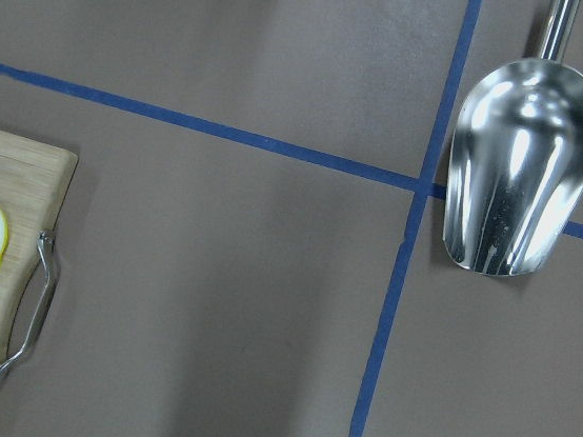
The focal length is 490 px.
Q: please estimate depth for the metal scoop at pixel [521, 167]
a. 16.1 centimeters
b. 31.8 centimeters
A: b
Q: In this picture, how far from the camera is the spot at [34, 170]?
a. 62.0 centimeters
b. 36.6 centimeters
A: b
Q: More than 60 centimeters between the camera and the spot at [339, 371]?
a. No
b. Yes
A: a
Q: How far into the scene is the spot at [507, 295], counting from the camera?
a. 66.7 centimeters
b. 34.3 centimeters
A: b
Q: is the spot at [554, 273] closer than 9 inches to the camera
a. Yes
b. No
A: b
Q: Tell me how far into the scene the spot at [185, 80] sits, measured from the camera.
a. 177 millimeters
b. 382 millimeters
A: b
